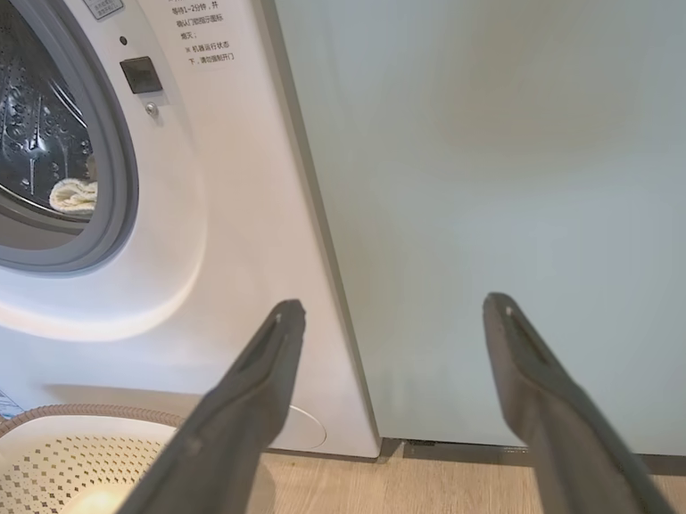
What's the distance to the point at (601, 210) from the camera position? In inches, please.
10.4 in
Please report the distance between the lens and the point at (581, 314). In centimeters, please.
31.9 cm
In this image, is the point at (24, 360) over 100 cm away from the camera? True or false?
false
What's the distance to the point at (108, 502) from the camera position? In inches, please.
23.5 in
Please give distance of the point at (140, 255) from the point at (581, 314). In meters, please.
0.387 m
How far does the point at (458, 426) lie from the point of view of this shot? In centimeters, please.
45.0 cm
